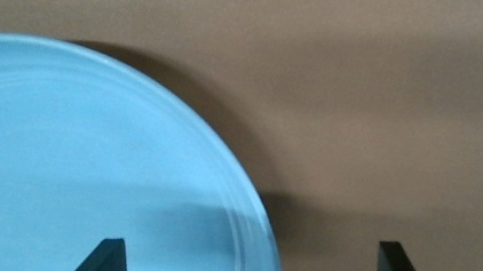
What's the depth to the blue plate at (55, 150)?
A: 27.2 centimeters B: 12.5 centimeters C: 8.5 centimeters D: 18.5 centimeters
D
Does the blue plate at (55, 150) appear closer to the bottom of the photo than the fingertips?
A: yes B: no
B
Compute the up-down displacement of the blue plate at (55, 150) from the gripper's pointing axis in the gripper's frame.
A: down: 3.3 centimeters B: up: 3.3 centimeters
B
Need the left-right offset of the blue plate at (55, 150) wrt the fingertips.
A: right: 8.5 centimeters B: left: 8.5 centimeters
B
